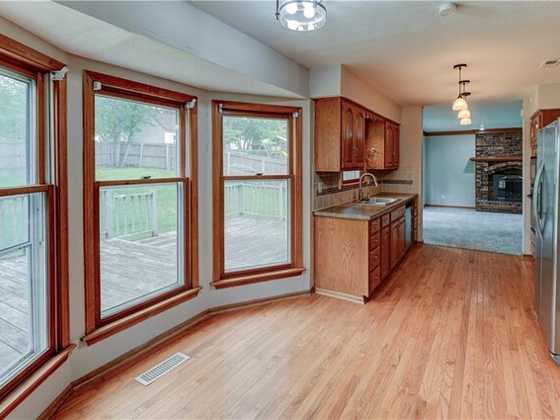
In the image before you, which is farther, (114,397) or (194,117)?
(194,117)

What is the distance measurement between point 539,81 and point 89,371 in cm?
562

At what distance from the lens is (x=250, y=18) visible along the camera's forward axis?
257 centimetres

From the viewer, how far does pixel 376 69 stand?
395cm

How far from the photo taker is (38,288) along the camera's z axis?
2129 mm

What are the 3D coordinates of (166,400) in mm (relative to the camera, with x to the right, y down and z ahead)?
(-670, 1125, 2161)

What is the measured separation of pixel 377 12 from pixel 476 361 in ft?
8.30

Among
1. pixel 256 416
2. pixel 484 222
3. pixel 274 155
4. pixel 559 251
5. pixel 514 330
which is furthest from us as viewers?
pixel 484 222

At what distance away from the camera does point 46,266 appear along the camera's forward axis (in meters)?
2.15

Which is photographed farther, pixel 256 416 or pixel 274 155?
pixel 274 155

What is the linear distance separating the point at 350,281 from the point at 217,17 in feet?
8.83

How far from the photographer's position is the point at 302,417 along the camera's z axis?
2.01 meters

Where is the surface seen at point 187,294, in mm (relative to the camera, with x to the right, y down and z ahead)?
(-799, 731, 3150)

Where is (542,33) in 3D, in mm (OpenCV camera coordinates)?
(2095, -1410, 2900)

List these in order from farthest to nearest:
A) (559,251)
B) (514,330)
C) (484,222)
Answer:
(484,222) > (514,330) > (559,251)

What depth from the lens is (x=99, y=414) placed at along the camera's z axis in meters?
2.04

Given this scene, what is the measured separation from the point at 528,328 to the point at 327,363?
1851 millimetres

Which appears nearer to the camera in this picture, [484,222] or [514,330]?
[514,330]

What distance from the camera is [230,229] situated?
360 centimetres

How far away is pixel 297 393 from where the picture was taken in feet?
7.29

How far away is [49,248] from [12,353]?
0.58m

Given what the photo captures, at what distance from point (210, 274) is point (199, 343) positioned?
72 centimetres

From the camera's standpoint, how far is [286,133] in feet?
12.6
